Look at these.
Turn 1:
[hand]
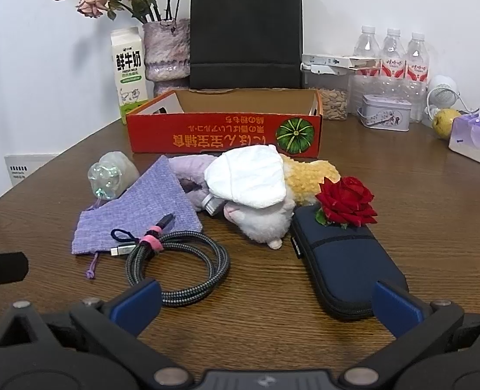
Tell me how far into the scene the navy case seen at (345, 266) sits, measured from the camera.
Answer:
about 23.7 centimeters
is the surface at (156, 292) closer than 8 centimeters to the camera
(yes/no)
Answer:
no
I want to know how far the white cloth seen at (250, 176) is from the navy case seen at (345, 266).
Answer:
about 12.3 centimeters
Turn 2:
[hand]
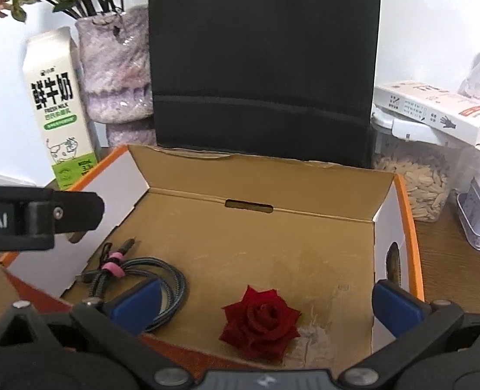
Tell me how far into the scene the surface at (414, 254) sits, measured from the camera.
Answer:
about 20.8 centimeters
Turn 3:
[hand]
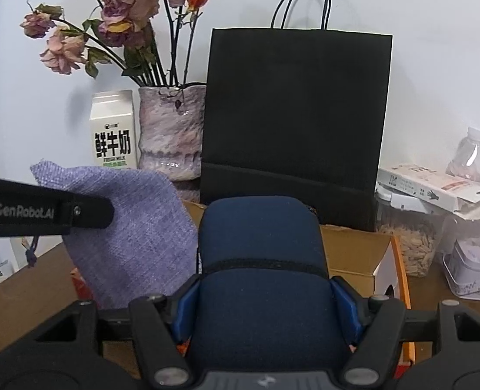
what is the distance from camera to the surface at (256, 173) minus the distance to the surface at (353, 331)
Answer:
about 35.8 centimeters
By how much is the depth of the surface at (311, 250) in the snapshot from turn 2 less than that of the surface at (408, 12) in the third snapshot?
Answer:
6.7 centimeters
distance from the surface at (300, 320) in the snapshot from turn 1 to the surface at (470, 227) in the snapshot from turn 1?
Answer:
about 24.8 centimeters
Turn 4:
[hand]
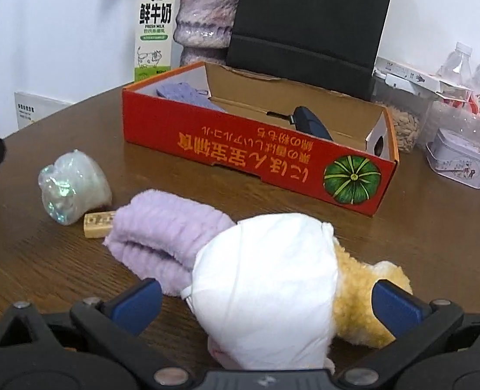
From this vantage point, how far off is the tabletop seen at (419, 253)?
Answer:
about 28.7 centimeters
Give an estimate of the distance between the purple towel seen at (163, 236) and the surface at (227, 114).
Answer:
about 17.5 centimeters
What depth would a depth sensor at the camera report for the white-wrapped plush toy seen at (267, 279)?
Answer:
about 16.4 centimeters
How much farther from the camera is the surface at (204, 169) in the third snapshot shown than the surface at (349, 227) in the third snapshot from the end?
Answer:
14.1 centimeters
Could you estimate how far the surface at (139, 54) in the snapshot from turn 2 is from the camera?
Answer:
about 35.5 centimeters
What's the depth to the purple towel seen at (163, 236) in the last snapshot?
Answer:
about 19.4 centimeters
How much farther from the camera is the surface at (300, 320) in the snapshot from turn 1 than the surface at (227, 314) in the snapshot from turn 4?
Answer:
7.7 centimeters
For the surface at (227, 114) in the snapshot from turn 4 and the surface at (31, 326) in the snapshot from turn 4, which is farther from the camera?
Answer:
the surface at (227, 114) in the snapshot from turn 4
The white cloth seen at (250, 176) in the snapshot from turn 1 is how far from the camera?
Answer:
about 30.7 centimeters
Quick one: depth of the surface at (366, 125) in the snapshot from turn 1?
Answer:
about 64.1 centimeters
